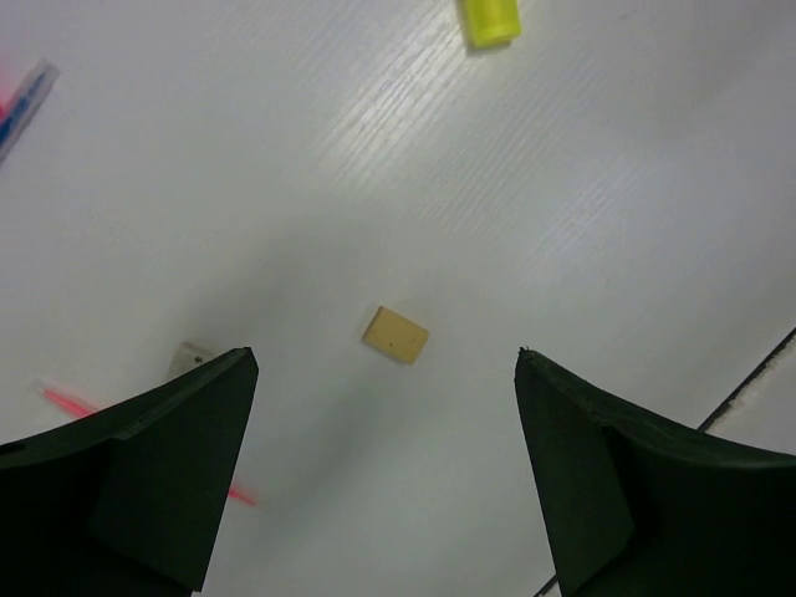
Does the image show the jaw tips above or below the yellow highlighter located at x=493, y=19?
Below
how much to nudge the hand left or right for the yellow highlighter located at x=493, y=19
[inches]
2.2 inches to the right
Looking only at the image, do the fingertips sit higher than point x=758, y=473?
Yes
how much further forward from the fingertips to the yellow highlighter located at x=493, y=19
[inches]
About 7.5 inches
